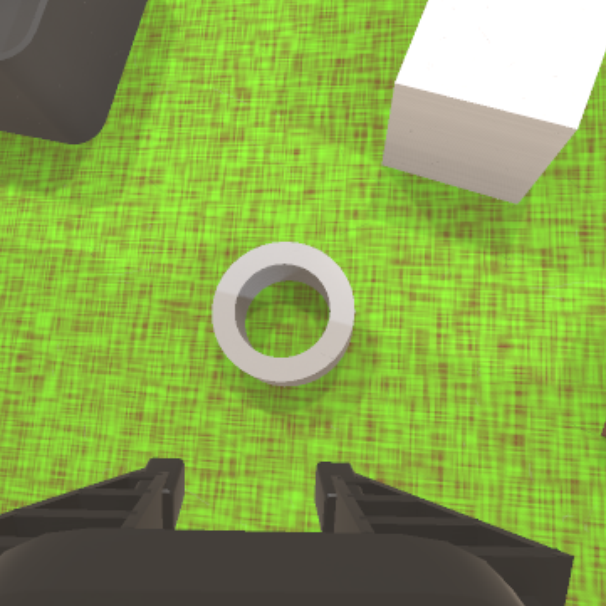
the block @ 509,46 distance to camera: 5.9 in
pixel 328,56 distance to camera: 8.1 in
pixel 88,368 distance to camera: 7.1 in
